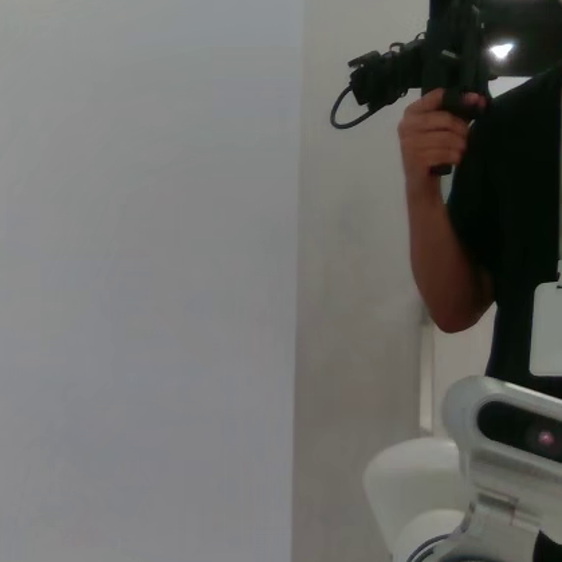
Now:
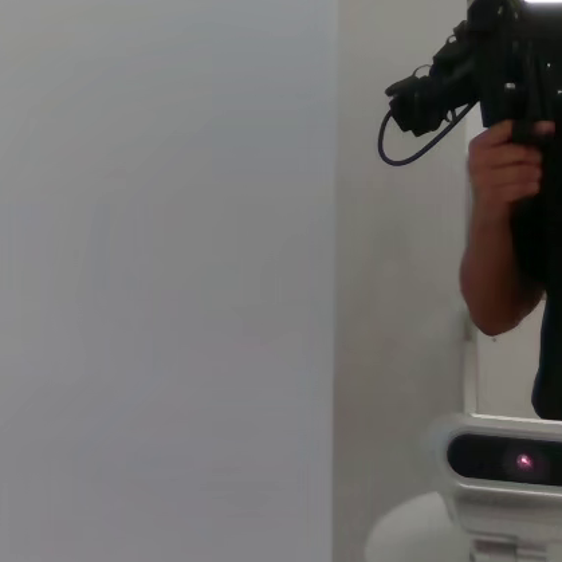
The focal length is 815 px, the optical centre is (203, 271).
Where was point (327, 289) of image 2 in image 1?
[290, 280]
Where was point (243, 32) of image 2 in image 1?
[209, 24]
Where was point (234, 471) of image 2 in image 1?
[197, 458]
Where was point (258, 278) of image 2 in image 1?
[222, 269]
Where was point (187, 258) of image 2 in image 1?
[152, 249]
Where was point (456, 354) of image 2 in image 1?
[413, 337]
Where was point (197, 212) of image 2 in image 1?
[163, 203]
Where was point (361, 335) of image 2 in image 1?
[321, 319]
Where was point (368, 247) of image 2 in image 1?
[329, 232]
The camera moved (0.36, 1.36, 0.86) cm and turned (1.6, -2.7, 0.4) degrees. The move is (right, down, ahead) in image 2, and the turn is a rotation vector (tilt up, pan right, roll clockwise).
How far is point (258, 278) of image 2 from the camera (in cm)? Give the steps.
In image 1: (222, 269)
Lens distortion: small
Without the rotation = (222, 269) rotated by (-1.6, 2.7, -0.4) degrees = (261, 292)
Disparity in y = 292 − 278 = 14 px
Pixels from centre = 292 − 271 = 21 px
Depth = (focal length × move down − pixels from centre × move ahead) / disparity = (815 × 1.36 − 21 × 0.86) / 14 = (1108.4 − 18.06) / 14 = 1090.34 / 14 = 77.9 cm
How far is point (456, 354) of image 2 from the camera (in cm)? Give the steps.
In image 1: (413, 337)
Lens distortion: small
Without the rotation = (413, 337) rotated by (-1.6, 2.7, -0.4) degrees = (456, 359)
Disparity in y = 359 − 354 = 5 px, too small to triangulate
Estimated depth ≈ 167.3 cm
